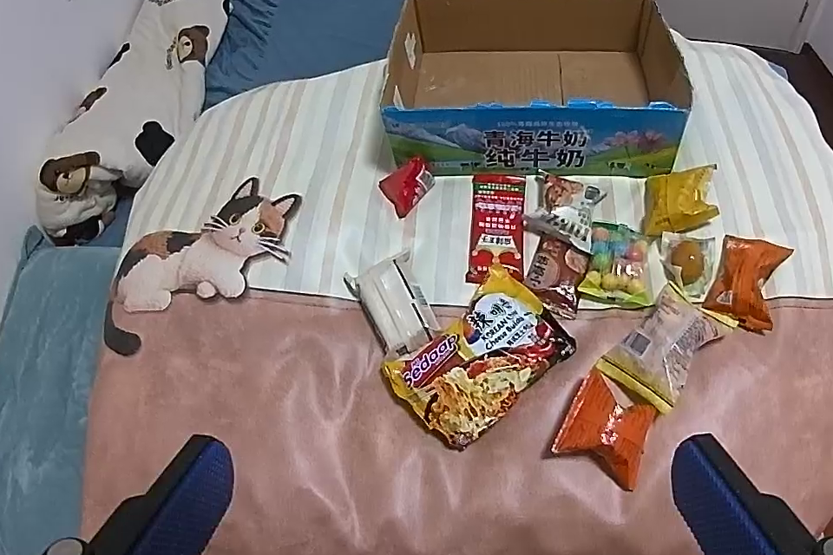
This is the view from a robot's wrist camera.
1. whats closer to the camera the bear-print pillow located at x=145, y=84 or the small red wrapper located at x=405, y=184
small red wrapper
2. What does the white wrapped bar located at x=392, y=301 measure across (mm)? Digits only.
58
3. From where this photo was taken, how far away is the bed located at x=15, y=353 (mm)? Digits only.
705
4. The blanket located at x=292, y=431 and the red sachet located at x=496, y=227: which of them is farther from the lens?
red sachet
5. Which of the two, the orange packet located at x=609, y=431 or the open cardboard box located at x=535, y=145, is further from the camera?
open cardboard box
